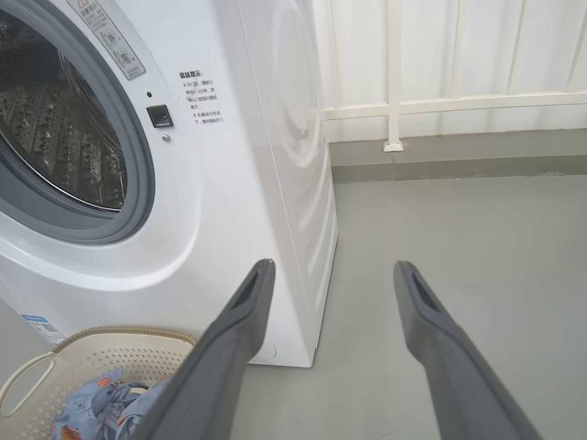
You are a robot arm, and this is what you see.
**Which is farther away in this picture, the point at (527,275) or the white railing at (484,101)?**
The white railing at (484,101).

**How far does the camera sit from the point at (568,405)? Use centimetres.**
Approximately 38.2 cm.

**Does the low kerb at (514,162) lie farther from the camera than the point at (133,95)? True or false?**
True.

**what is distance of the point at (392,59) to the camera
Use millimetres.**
Approximately 940 mm.

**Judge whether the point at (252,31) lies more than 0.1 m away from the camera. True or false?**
True.

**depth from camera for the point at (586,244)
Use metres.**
Approximately 0.618 m.

